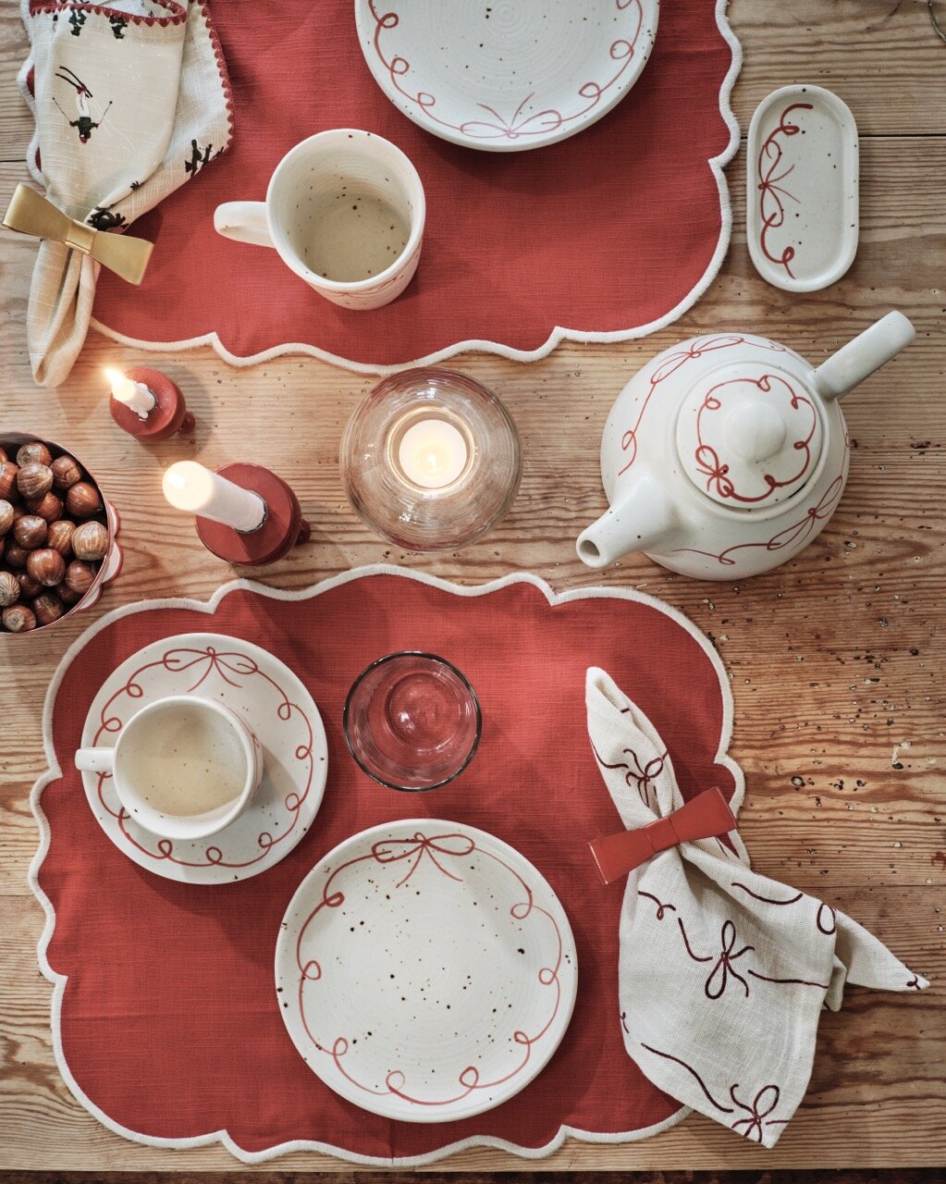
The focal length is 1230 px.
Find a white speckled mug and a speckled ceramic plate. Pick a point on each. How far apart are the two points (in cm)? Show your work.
White speckled mug: at (338, 218), depth ≈ 79.9 cm
Speckled ceramic plate: at (425, 969), depth ≈ 82.1 cm
Gap across the image ≈ 49.8 cm
Depth gap = 82.1 - 79.9 = 2.2 cm
Total distance = sqrt(gap across the image^2 + depth gap^2) = sqrt(49.8^2 + 2.2^2) = 49.8 cm
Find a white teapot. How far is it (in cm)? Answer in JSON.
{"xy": [730, 452], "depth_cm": 67.3}
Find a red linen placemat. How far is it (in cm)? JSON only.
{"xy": [215, 947], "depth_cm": 82.7}
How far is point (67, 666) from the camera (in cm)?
83.6
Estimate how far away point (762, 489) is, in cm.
67.9
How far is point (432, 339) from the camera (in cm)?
84.1
